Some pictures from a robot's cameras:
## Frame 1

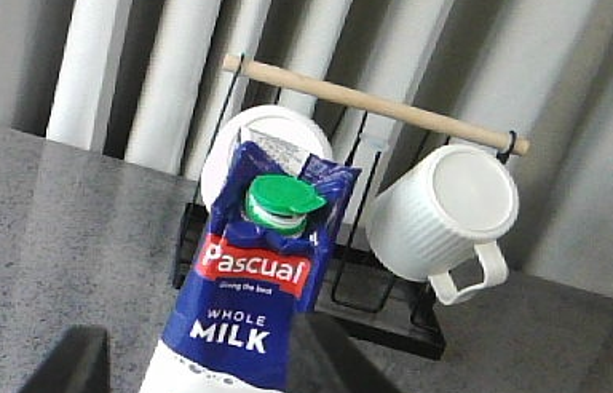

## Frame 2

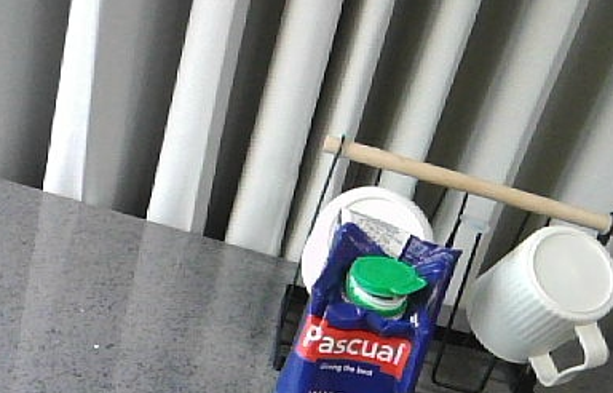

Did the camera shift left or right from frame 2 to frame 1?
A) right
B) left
A)
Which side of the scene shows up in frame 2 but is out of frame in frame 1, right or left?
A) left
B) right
A)
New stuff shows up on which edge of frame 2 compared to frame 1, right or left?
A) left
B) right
A)
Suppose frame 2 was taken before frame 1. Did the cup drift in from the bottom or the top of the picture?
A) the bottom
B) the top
A)
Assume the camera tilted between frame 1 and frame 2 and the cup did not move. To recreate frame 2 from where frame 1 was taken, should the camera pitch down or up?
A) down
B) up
B)
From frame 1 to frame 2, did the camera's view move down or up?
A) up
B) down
A)
